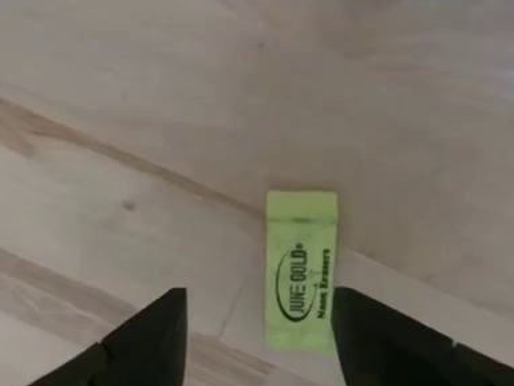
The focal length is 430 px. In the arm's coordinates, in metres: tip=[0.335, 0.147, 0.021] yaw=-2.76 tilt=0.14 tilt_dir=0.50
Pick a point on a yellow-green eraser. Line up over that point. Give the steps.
Yellow-green eraser: at (303, 267)
Going straight down, the gripper lands at: (263, 263)
Offset right in the image ≈ 0.012 m
Offset up in the image ≈ 0.000 m
Image right, in the arm's axes = (cos(yaw), sin(yaw)) = (cos(-2.76), sin(-2.76)) = (-0.928, -0.372)
Image up, in the arm's axes = (-sin(yaw), cos(yaw)) = (0.372, -0.928)
Move = offset right × image right + offset up × image up = 0.012 × (-0.928, -0.372) + 0.000 × (0.372, -0.928) = (-0.011, -0.004) m
Goal = tip + move = (0.335, 0.147) + (-0.011, -0.004) = (0.324, 0.143) m
Distance to move = √((-0.011)² + (-0.004)²) = 0.012 m
Lined up before the move (within 0.02 m)? 0.012 < 0.02, so yes
